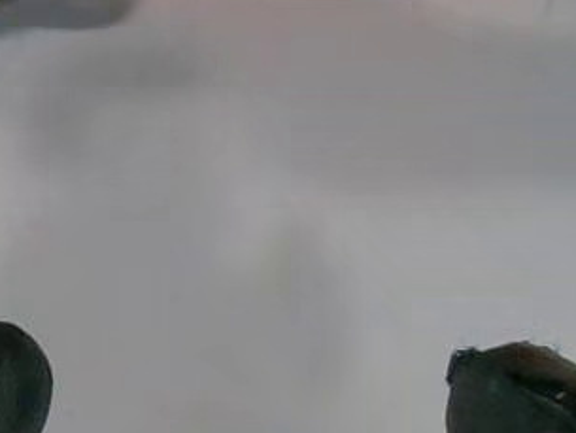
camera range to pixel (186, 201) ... 22 centimeters
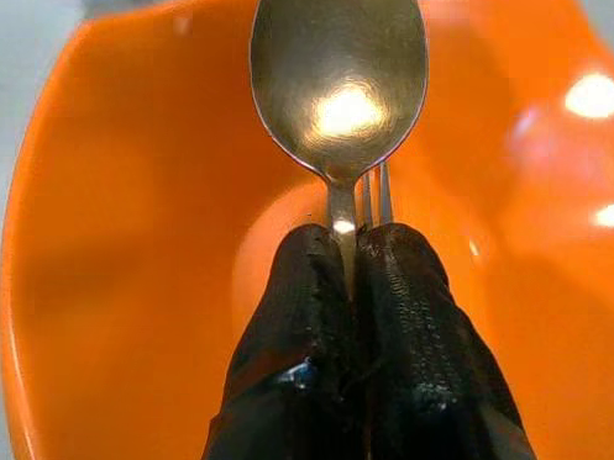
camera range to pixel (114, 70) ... 13 centimeters
